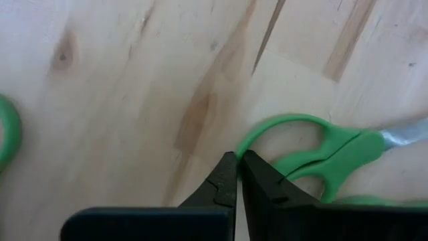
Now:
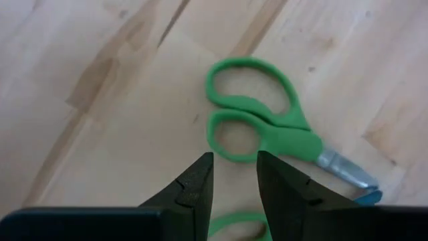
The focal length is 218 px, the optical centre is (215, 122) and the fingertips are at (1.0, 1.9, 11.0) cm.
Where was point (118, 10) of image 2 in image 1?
[208, 43]
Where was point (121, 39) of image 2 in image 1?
[216, 71]
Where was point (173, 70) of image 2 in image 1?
[272, 94]
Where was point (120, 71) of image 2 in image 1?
[219, 105]
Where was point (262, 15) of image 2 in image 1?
[354, 16]
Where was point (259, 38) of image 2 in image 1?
[353, 41]
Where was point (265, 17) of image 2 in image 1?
[357, 16]
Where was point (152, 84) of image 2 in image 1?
[252, 112]
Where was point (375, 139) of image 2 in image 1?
out of view
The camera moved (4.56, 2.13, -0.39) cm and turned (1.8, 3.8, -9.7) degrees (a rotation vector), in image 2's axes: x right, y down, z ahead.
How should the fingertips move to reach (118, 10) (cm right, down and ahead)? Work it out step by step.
In image 1: (208, 43)
Lens distortion: small
With the camera's turn undone = (208, 43) rotated by (-1.8, -3.8, 9.7) degrees = (206, 49)
Parallax in x = 206 - 118 = 88 px
Pixels from centre = 206 - 215 = -9 px
Depth = (focal length * move right - pixels from centre * move ahead) / parallax = (218 * 4.56 - (-9) * (-0.39)) / 88 = (994.08 - 3.51) / 88 = 990.57 / 88 = 11.3 cm
Right of the camera: about -5.1 cm
Down from the camera: about -6.0 cm
Offset = (right, down, depth) - fingertips = (-5.1, -6.0, 11.3) - (1.0, 1.9, 11.0) = (-6.1, -7.9, 0.3) cm
Between the fingers? no
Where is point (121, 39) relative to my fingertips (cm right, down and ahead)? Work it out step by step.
In image 1: (216, 71)
Lens distortion: small
With the camera's turn undone = (216, 71) rotated by (-1.8, -3.8, 9.7) degrees = (210, 78)
Parallax in x = 210 - 121 = 89 px
Pixels from centre = 210 - 215 = -5 px
Depth = (focal length * move right - pixels from centre * move ahead) / parallax = (218 * 4.56 - (-5) * (-0.39)) / 89 = (994.08 - 1.95) / 89 = 992.13 / 89 = 11.1 cm
Right of the camera = (x - centre x) * depth / focal length = (121 - 215) * 11.1 / 218 = -4.8 cm
Down from the camera = (y - centre y) * depth / focal length = (39 - 122) * 11.1 / 218 = -4.2 cm
Offset = (right, down, depth) - fingertips = (-4.8, -4.2, 11.1) - (1.0, 1.9, 11.0) = (-5.8, -6.1, 0.1) cm
Between the fingers? no
